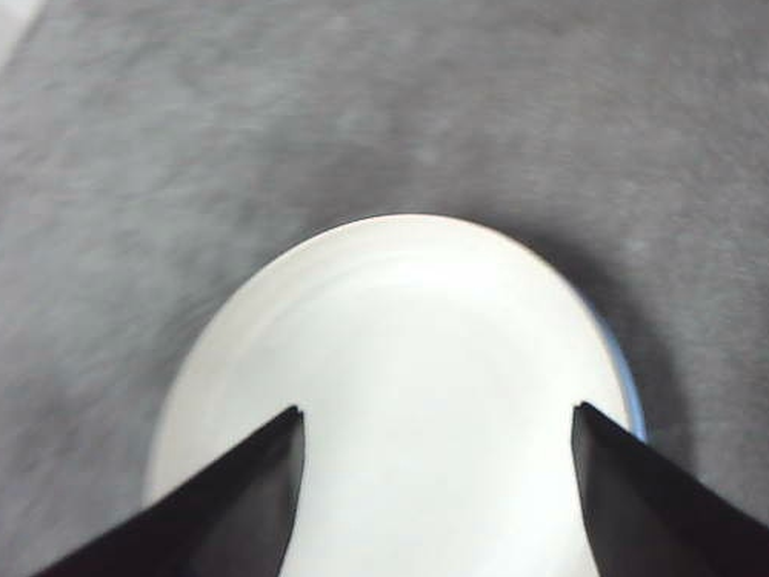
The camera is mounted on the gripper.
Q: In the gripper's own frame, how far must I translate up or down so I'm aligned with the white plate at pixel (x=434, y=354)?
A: 7.3 centimeters down.
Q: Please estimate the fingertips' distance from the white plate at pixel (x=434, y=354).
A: About 17.4 centimeters.
